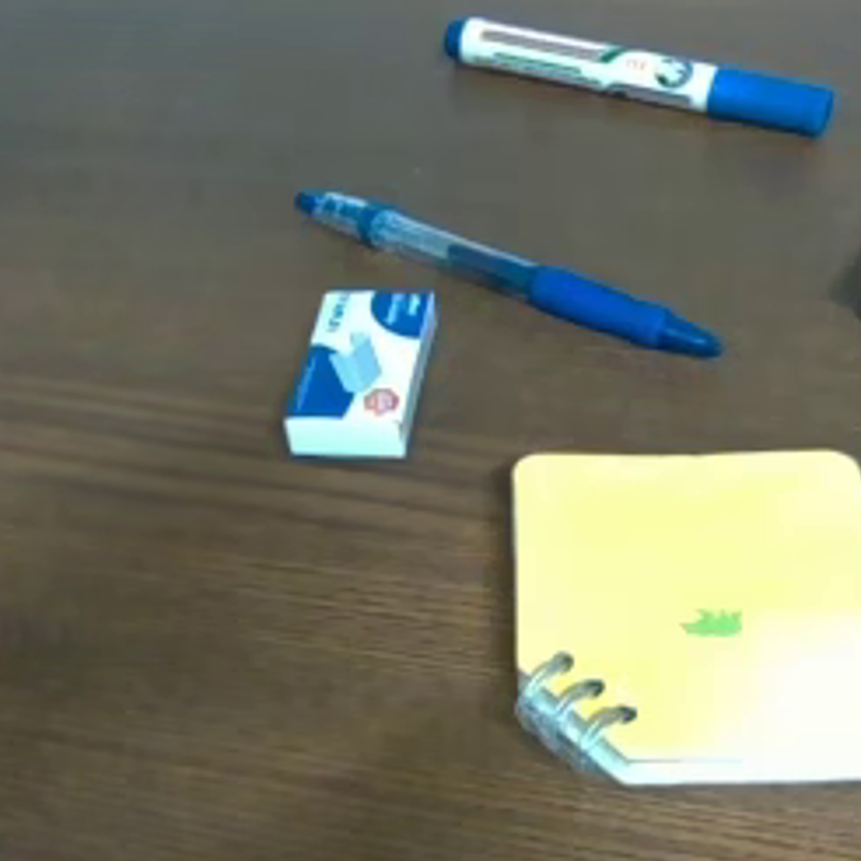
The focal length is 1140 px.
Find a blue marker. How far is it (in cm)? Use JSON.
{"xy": [652, 78], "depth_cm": 38.4}
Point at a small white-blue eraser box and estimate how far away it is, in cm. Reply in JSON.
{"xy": [348, 418], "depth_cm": 28.5}
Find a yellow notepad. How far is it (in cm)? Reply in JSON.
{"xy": [708, 586], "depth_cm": 24.5}
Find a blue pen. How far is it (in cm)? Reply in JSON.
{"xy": [558, 292], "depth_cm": 31.8}
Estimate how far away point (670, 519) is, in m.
0.26
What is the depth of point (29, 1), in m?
0.49
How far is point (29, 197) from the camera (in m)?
0.39
